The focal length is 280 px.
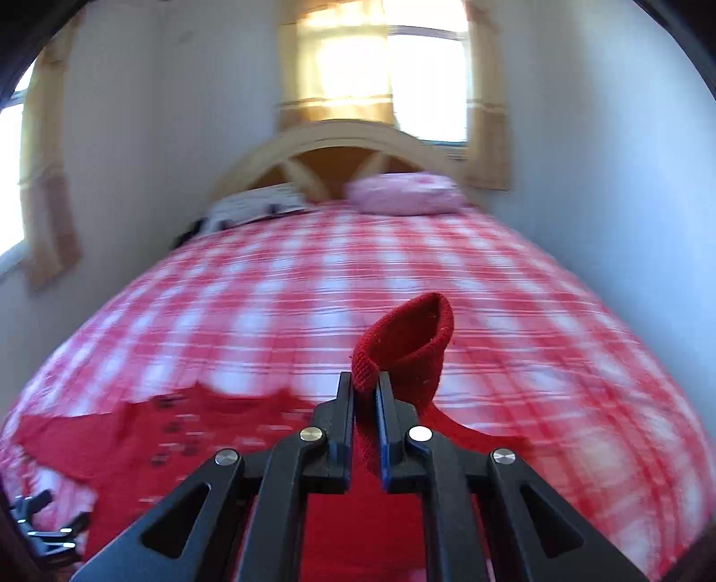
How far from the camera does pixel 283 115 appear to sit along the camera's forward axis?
1402mm

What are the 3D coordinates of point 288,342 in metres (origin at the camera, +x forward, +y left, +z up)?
(0.470, 0.128, -0.061)

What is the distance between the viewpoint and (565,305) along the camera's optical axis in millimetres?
538

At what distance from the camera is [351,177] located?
155.5 centimetres

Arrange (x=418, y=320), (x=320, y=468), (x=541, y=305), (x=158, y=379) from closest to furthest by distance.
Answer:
(x=320, y=468), (x=418, y=320), (x=158, y=379), (x=541, y=305)

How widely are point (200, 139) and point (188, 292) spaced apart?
5.076 feet

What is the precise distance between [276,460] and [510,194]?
75.74 inches

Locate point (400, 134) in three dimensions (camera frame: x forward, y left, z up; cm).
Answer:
(139.1, -22.5, 102.3)

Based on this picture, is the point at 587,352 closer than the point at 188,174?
Yes

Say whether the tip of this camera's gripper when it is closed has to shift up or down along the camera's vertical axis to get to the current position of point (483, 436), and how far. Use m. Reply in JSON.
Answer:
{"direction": "down", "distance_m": 0.118}

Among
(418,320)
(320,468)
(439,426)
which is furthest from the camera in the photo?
(439,426)

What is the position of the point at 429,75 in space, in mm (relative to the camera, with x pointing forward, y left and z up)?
(1274, -434, 1492)

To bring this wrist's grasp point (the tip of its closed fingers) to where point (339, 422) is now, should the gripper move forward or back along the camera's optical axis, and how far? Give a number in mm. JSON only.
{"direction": "back", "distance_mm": 45}

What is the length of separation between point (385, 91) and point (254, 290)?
1495 mm

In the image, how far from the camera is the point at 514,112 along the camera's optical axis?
1.226 meters

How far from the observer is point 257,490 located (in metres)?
0.062

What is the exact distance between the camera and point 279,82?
4.209 feet

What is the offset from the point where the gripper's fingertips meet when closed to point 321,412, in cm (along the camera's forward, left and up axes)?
(-3.9, 1.5, 0.0)

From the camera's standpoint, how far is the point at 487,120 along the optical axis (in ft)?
4.142

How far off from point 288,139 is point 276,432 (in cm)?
171.1

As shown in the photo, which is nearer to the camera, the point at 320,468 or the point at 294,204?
the point at 320,468

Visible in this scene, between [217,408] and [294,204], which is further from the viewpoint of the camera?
[294,204]

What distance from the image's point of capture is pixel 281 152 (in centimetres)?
150.4

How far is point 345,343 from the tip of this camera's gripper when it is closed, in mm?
337

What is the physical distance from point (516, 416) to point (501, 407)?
2.6 centimetres

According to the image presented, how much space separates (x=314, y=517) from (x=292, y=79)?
1996 millimetres

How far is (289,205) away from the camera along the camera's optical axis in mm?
1356
